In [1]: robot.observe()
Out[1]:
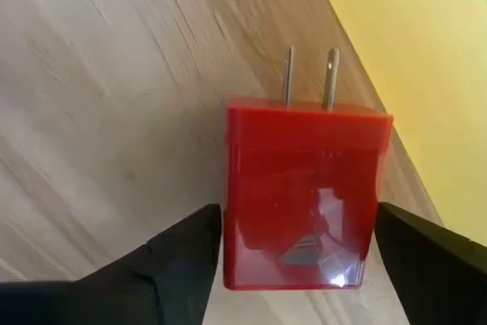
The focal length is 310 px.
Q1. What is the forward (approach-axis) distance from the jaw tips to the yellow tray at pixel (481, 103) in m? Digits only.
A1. 0.020

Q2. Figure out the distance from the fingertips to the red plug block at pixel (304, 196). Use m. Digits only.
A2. 0.026

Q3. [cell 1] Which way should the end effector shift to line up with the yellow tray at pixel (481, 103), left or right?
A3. right

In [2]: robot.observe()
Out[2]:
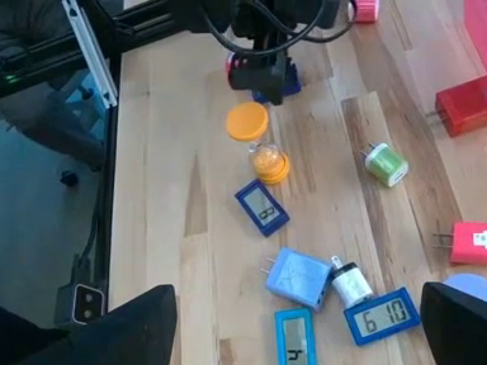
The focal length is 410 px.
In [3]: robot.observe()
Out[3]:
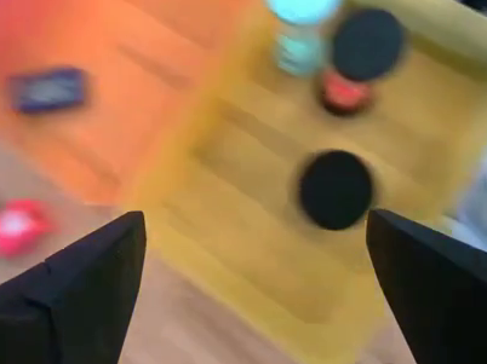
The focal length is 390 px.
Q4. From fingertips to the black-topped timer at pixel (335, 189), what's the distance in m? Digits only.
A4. 0.122

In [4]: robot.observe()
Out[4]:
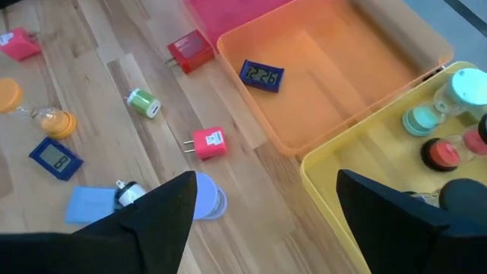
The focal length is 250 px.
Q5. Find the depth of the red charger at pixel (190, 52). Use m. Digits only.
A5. 0.372

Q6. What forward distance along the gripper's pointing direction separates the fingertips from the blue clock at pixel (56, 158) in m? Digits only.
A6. 0.209

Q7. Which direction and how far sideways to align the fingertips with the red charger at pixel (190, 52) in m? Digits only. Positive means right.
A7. -0.098

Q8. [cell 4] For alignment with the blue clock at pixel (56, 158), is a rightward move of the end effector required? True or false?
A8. false

